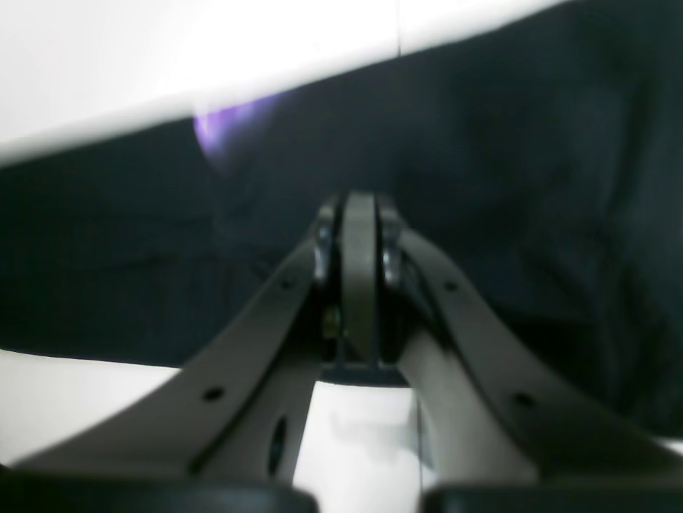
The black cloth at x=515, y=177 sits 20.0 centimeters from the camera.
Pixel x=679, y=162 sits 17.9 centimeters from the camera.
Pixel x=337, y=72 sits 22.5 centimeters from the camera.
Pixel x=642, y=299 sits 18.2 centimeters from the camera.
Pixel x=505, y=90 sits 20.2 centimeters from the camera.
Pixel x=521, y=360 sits 6.3 centimeters from the camera.
